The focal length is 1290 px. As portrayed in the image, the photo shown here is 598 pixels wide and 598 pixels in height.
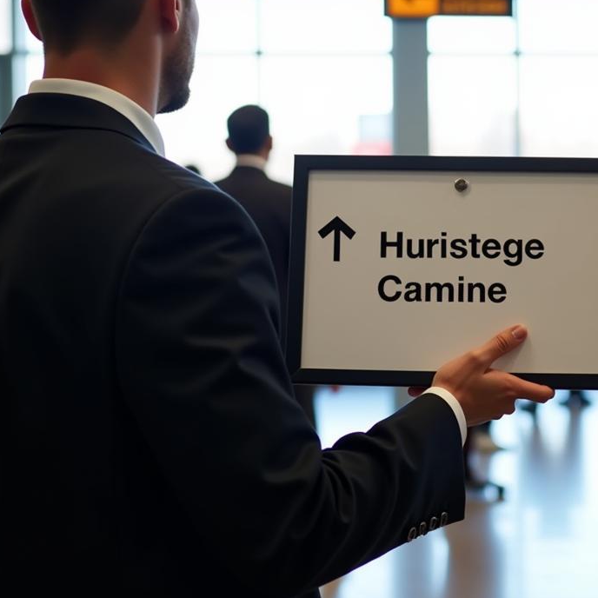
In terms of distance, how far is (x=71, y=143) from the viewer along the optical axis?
4.14 feet

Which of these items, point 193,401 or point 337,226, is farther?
point 337,226

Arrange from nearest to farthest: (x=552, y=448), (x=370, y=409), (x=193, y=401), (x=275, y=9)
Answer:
1. (x=193, y=401)
2. (x=552, y=448)
3. (x=370, y=409)
4. (x=275, y=9)

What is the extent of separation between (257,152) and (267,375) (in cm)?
406

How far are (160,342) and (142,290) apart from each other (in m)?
0.05

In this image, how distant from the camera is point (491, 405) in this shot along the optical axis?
4.60ft

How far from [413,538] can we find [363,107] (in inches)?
563

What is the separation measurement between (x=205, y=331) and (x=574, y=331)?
533 millimetres

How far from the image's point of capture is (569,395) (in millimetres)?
11783

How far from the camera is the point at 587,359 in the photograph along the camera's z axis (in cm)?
148

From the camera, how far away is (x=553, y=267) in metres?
1.50

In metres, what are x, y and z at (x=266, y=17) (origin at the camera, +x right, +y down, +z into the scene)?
(-0.39, -3.34, 15.26)

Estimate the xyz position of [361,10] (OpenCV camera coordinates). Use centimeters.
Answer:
(74, -343, 1528)

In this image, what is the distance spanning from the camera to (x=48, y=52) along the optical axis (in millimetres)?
1316

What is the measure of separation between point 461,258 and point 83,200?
19.6 inches

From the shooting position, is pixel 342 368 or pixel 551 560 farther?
pixel 551 560

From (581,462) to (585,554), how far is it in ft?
8.11

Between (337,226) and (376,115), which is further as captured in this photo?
(376,115)

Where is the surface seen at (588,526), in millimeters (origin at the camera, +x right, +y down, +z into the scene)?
(1454, 1143, 6535)

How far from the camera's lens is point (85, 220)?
118 cm

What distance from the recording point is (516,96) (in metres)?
15.6

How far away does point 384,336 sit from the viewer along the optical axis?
59.2 inches

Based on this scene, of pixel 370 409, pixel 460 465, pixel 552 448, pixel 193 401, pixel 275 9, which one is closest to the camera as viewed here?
pixel 193 401
